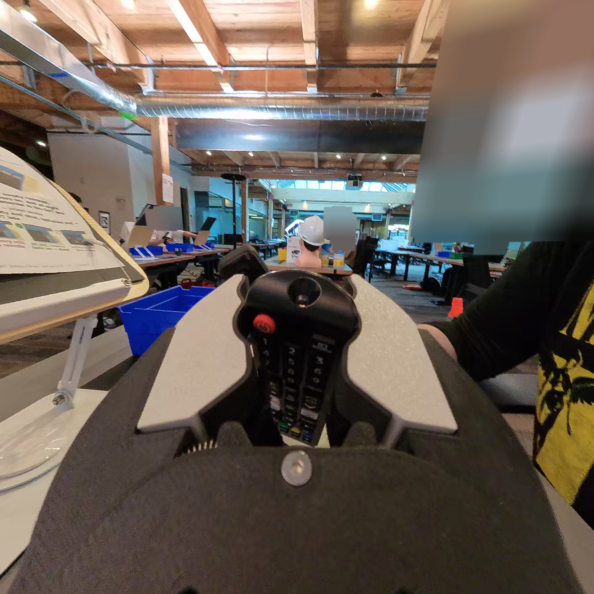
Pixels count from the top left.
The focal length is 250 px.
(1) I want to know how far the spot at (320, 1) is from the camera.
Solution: 267.3 cm.
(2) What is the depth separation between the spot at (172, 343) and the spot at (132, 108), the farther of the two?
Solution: 347.7 cm behind.
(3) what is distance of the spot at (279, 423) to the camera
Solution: I'd say 13.0 cm.
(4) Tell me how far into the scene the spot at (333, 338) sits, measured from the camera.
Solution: The depth is 9.2 cm.
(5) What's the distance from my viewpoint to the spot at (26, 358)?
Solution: About 188.7 cm.
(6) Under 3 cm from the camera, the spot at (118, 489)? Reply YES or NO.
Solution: NO
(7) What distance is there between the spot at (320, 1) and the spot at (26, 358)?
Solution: 437.2 cm or so.
